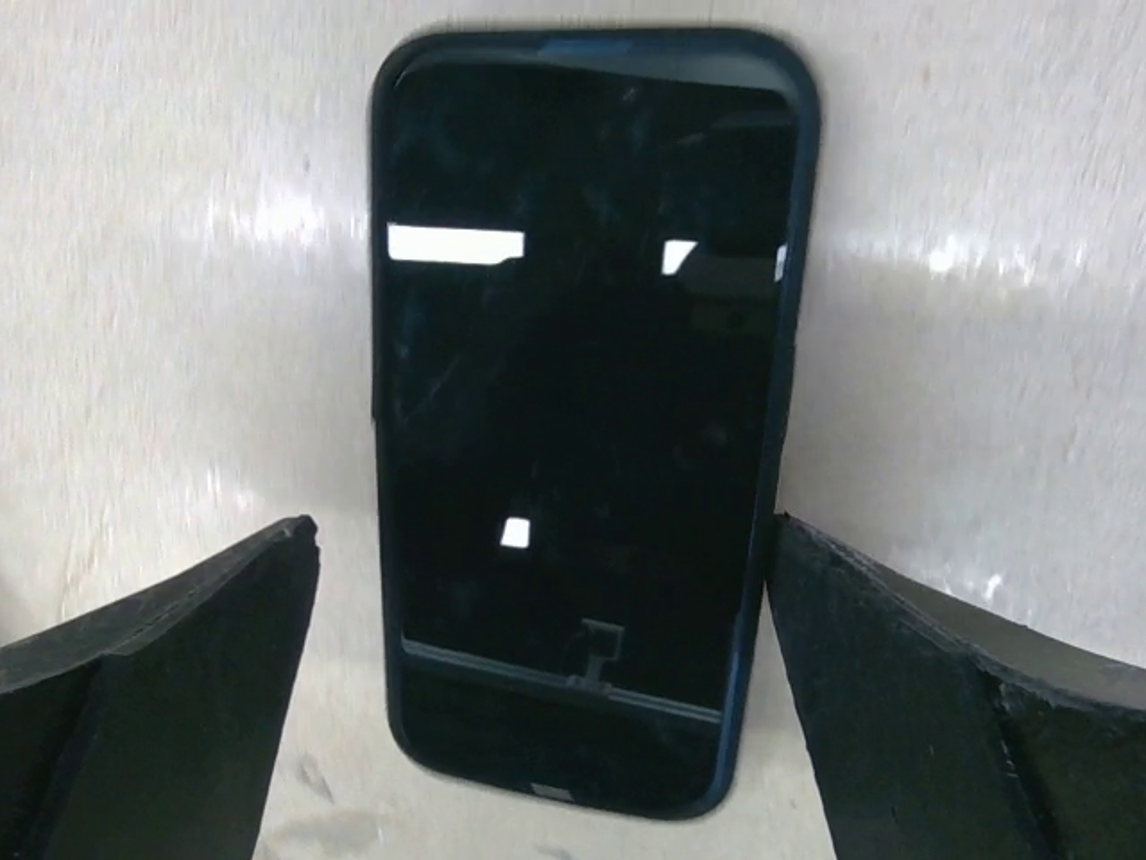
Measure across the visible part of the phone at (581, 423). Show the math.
Actual span ≈ 7.7 cm
Edge pixels: (375, 423), (785, 423)
Span in the image = 785 − 375 = 410 px
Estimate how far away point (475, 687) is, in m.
0.17
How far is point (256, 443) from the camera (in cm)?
17.0
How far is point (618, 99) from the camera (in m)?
0.13
